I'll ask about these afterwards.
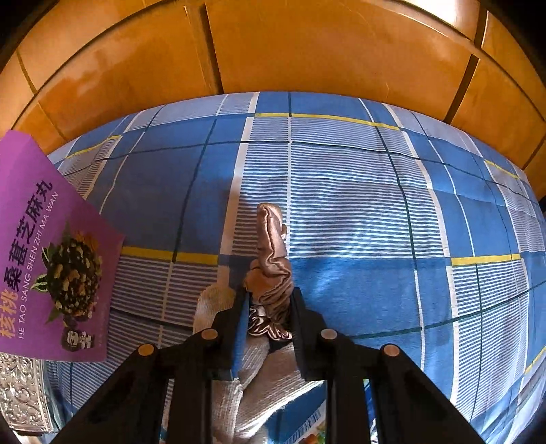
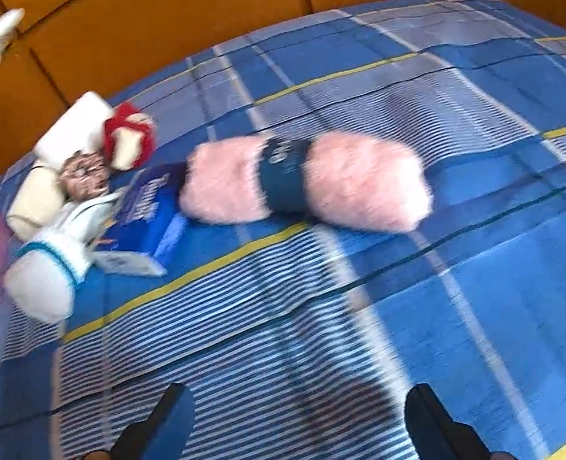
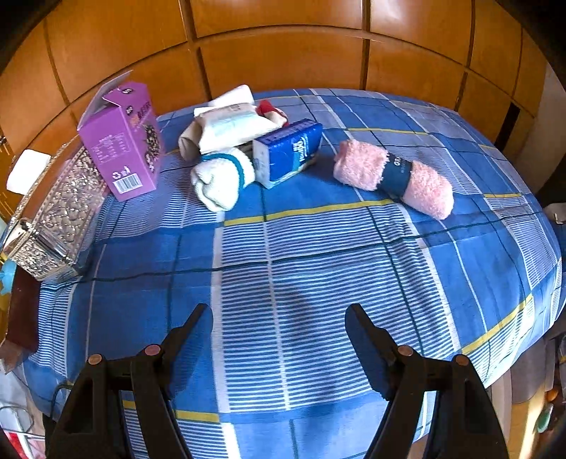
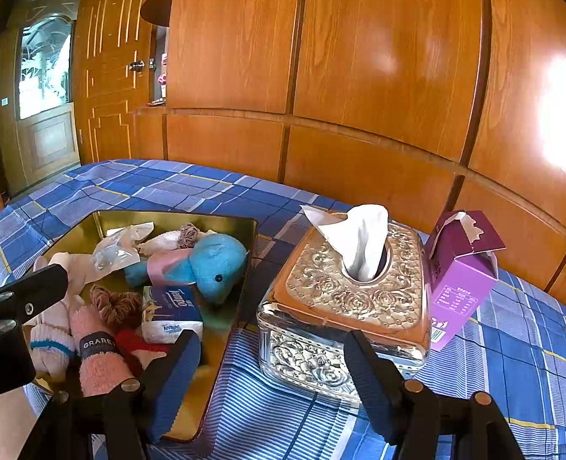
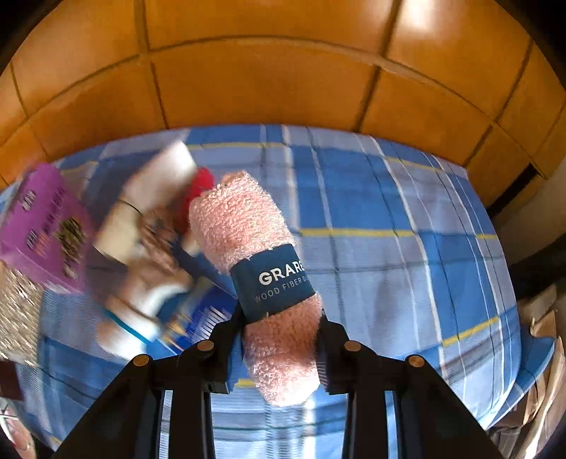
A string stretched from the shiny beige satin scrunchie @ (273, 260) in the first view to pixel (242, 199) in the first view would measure 5.9 centimeters.
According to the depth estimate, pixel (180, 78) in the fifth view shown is 25.7 centimeters from the camera.
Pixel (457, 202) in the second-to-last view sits 45.7 centimeters from the camera.
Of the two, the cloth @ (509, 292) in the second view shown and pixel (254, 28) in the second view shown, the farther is pixel (254, 28) in the second view shown.
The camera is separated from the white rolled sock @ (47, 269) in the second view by 18.1 centimeters.
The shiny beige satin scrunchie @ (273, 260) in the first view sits 11.2 centimeters from the camera.
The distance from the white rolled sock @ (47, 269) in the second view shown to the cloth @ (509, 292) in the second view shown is 24.8 centimeters.
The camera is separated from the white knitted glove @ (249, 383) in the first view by 8.5 centimeters.
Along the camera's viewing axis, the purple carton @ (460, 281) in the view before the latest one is 20.0 centimeters out.
